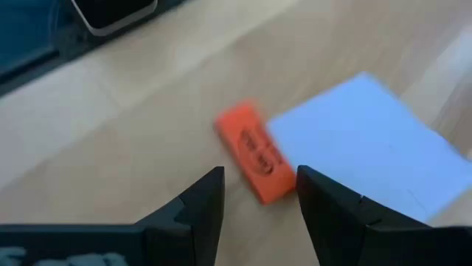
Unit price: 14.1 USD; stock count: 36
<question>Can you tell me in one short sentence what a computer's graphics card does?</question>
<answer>A graphics card processes and renders the images shown on a computer's display.</answer>
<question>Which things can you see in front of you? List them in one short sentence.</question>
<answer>I can see an orange-red block with dark markings, a pale bluish-white square, dark objects at the upper left, and my black gripper fingers.</answer>
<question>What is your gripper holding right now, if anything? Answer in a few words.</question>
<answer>Nothing, it appears empty.</answer>
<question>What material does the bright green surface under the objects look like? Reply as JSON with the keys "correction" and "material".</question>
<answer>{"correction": "The surface is light tan, not bright green.", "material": "wood"}</answer>
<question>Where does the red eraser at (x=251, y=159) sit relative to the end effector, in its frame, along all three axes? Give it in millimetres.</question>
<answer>The TCP reaches the red eraser at (x=251, y=159) after a tool-frame translation of 4 millimeters to the left, 4 millimeters up and 7 millimeters forward.</answer>
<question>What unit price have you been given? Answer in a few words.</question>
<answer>14.1 USD</answer>
